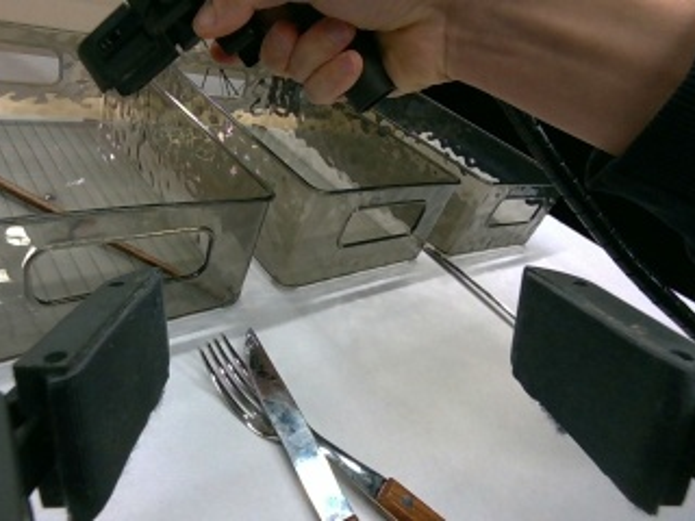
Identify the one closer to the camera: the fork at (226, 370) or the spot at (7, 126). fork at (226, 370)
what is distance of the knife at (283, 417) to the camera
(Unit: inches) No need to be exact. 9
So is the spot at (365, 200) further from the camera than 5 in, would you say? yes
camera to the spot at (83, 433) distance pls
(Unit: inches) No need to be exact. 2
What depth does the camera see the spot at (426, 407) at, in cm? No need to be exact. 27
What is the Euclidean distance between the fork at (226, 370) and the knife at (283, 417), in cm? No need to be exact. 4
